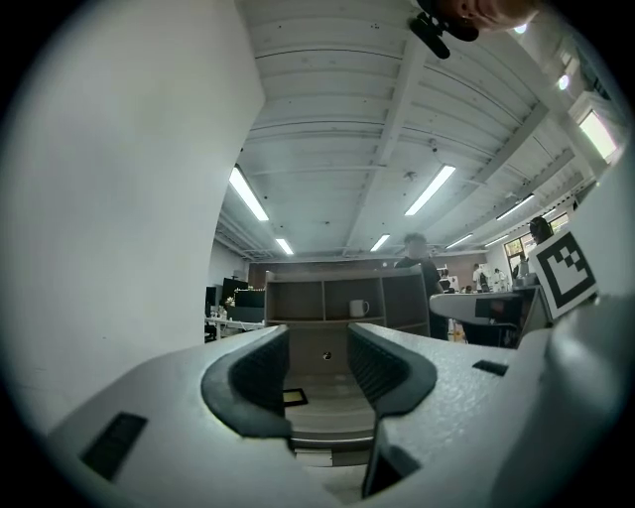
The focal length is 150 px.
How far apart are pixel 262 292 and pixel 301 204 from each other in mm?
1845

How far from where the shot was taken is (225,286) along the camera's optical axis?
13.078 ft

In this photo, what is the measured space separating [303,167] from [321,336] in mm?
2129

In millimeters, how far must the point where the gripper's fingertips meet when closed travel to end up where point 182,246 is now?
570

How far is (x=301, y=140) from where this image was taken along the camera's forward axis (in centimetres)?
159.3

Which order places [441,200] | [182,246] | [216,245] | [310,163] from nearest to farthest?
[182,246] → [310,163] → [441,200] → [216,245]

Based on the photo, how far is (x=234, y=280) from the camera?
4.275m

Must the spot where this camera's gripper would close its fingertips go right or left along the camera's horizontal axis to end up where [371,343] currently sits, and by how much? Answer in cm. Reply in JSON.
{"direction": "right", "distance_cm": 2.2}

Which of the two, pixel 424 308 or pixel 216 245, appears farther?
pixel 216 245

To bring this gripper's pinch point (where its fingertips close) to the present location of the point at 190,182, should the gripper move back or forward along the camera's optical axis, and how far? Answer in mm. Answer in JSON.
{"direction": "forward", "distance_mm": 315}

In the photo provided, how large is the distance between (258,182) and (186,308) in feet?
7.704

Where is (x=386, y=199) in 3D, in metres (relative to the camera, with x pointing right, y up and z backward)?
(1.331, 1.052, -2.773)

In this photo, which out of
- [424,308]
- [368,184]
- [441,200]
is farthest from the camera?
[441,200]

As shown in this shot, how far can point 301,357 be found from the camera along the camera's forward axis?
30.86 inches

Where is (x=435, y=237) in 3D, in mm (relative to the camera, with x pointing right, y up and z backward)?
(3975, 505, -4428)

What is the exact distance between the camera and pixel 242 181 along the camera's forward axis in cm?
156.8

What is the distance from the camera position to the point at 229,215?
305.0cm

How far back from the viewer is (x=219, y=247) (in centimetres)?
420.2

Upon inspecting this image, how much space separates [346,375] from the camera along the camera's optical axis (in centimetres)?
70.7

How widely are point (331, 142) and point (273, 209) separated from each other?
1.881m

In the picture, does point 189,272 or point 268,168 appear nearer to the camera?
point 189,272

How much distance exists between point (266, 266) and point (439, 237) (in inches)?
245.43

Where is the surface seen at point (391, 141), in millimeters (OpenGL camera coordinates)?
(806, 1257, -1371)

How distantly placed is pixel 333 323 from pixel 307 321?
191 millimetres

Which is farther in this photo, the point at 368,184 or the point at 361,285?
the point at 368,184

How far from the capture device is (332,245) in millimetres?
5181

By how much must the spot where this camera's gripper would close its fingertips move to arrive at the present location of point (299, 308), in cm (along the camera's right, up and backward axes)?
(-13.5, -28.7, -76.1)
